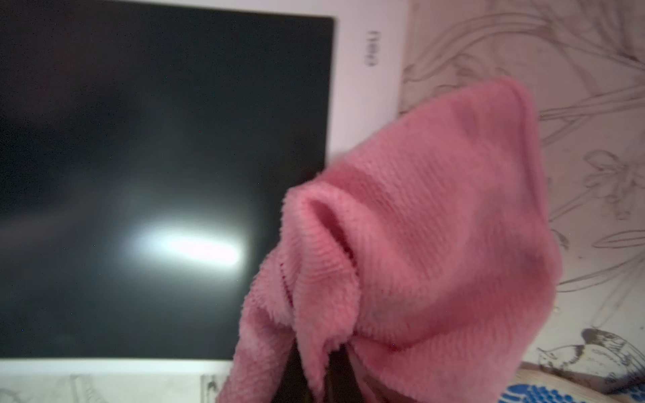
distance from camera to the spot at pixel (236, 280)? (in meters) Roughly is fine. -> 0.10 meters
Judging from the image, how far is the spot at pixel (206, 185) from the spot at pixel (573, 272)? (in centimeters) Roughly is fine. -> 18 centimeters
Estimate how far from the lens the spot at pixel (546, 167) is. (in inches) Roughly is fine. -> 4 inches
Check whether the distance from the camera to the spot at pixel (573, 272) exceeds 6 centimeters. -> yes
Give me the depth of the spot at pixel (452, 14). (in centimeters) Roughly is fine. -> 9 centimeters
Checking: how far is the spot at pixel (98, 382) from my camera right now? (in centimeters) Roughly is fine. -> 11 centimeters
